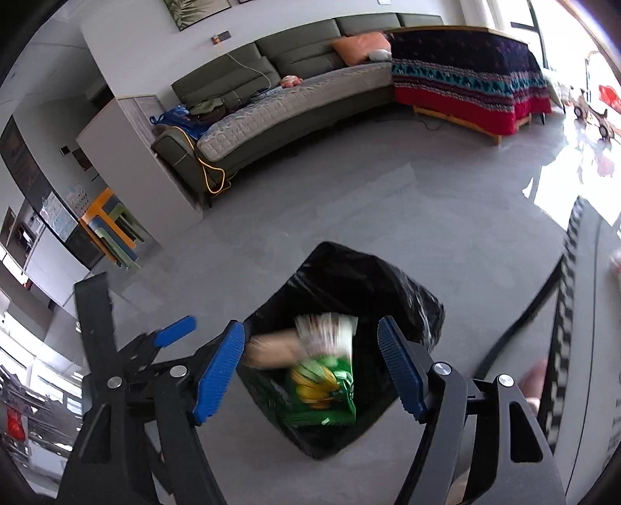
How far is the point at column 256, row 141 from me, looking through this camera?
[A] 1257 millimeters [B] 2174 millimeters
[A]
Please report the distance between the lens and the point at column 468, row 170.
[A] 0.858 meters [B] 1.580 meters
[A]
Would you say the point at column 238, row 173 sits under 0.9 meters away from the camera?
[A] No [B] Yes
[A]
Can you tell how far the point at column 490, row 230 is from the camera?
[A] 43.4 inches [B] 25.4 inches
[B]
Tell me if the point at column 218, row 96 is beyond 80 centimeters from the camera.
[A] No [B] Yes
[B]
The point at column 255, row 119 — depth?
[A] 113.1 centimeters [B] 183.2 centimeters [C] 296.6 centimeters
[A]
